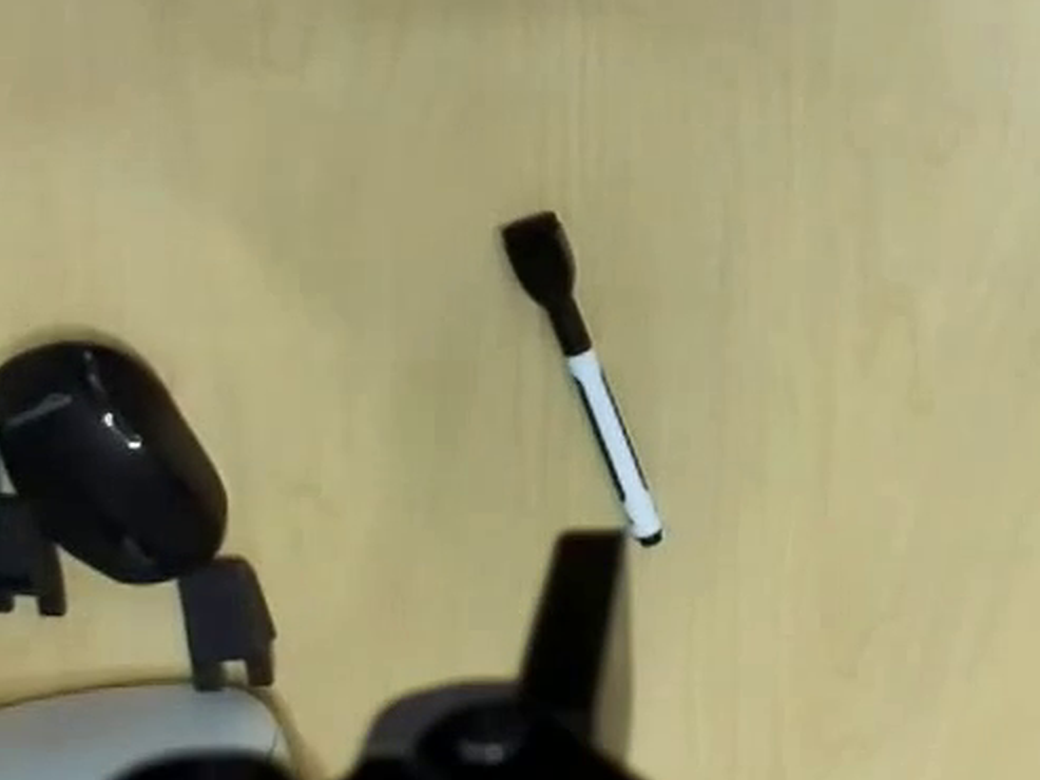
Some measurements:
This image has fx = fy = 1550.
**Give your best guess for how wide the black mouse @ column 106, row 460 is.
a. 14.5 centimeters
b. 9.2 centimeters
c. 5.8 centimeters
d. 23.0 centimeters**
c

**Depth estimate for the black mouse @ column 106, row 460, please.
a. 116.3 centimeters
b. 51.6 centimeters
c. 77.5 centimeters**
b

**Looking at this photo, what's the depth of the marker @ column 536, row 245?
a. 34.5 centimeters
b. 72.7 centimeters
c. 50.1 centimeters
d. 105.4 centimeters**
c

